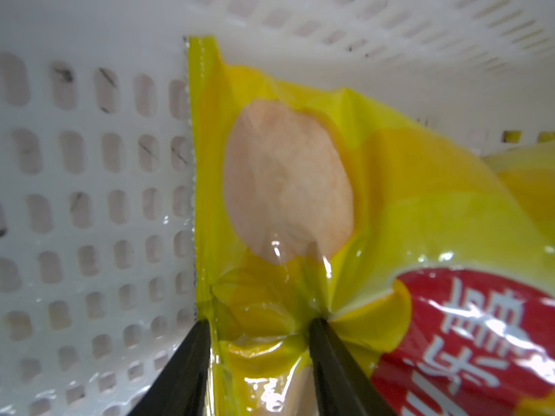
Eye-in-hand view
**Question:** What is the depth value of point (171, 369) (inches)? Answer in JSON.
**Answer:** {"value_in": 2.7}

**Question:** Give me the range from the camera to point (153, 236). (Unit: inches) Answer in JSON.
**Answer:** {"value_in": 3.0}

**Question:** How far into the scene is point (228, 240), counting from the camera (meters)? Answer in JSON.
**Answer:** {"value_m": 0.083}

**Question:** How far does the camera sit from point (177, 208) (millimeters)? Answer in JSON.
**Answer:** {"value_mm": 78}

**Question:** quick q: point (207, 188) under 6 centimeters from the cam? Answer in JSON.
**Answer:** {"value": false}

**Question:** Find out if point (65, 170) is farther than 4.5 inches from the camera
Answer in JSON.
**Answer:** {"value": false}

